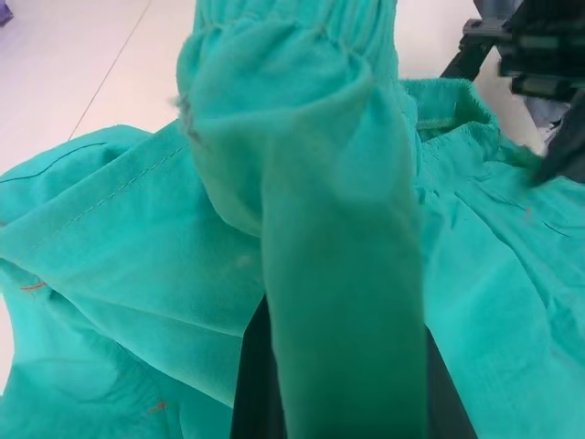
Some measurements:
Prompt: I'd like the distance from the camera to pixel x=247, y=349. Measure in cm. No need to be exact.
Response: 7

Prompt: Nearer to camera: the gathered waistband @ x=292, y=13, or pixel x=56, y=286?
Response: gathered waistband @ x=292, y=13

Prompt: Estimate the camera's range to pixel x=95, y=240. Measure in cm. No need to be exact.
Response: 11

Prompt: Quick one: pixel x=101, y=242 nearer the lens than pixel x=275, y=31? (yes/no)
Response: No.

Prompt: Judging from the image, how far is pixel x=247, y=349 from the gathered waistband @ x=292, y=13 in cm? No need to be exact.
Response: 7

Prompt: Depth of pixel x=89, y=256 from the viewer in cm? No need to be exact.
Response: 11

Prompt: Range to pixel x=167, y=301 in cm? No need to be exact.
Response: 10

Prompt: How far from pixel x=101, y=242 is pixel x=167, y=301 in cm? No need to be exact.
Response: 3

